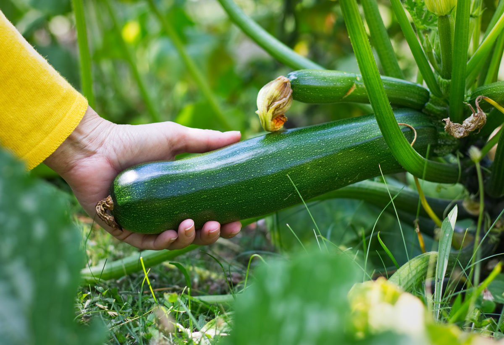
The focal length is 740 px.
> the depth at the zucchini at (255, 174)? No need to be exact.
I'd say 0.64 m.
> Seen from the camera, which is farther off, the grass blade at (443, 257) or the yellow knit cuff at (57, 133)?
That's the yellow knit cuff.
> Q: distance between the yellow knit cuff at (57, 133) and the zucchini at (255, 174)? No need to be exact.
They're about 0.18 m apart.
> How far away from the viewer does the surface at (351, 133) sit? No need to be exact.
Maybe 0.66 m.
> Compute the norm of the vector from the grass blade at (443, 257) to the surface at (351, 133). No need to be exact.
Estimated: 0.15 m.
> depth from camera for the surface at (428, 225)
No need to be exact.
Roughly 0.75 m.
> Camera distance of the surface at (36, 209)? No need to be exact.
About 0.41 m.
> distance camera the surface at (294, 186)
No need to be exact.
Approximately 0.64 m.
